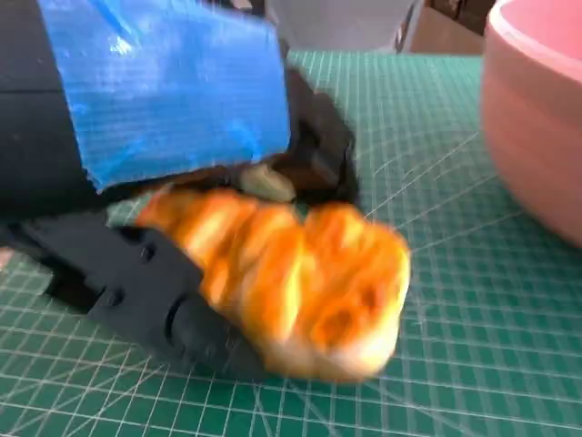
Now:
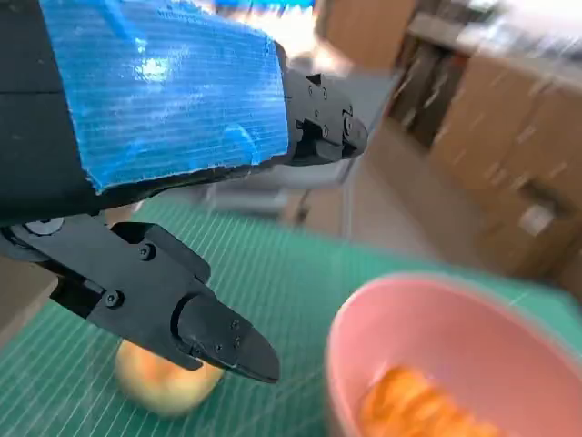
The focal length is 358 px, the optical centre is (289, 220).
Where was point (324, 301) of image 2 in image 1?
[432, 100]
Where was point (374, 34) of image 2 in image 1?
out of view
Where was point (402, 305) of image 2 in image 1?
[560, 38]
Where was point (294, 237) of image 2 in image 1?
[375, 55]
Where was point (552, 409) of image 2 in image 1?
out of view
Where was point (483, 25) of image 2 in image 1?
out of view
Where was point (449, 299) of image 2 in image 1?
out of view
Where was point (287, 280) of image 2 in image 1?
[382, 88]
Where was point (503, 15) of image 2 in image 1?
out of view
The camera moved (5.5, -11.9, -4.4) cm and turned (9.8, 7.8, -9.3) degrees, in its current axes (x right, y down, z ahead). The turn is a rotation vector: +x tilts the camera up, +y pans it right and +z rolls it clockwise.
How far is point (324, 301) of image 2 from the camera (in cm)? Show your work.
Match in image 1: (432, 100)
Lens distortion: small
Without the rotation = (432, 100) rotated by (-9.8, -7.8, 9.3) degrees = (385, 187)
Parallax in y = 187 - 301 = -114 px
Pixels from centre = 187 - 220 = -33 px
Depth = (focal length * move down - pixels from centre * move ahead) / parallax = (358 * (-11.9) - (-33) * (-4.4)) / (-114) = (-4260.2 - 145.2) / (-114) = -4405.4 / (-114) = 38.6 cm
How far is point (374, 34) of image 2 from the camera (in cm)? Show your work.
Match in image 1: out of view, so can't triangulate
Depth by eye ~ 296.7 cm
